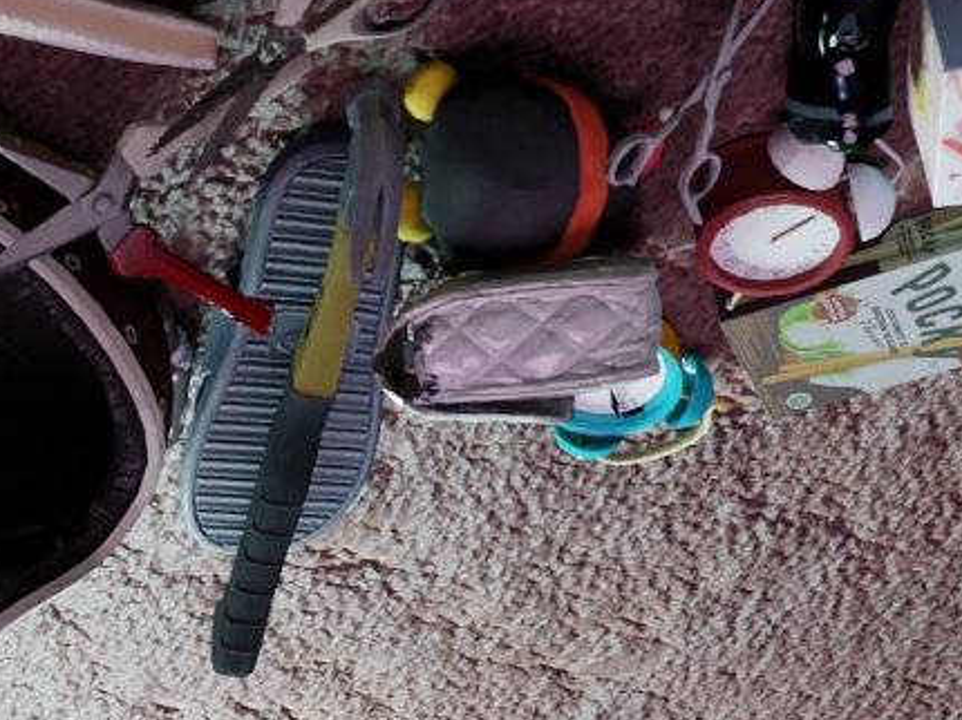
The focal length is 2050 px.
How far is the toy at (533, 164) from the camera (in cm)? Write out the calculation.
Edges: (407, 181), (636, 181)
True size across the line of sight ≈ 11.1 cm
Size in pixels = 636 - 407 = 229 px
Depth = focal length · true size / size in pixels = 2050 · 11.1 / 229 = 99.4 cm
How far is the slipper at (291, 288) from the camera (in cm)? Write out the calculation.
Edges: (316, 124), (232, 551)
True size across the line of sight ≈ 23.2 cm
Size in pixels = √((316 - 232)² + (551 - 124)²) = 435 px
Depth = focal length · true size / size in pixels = 2050 · 23.2 / 435 = 109.3 cm
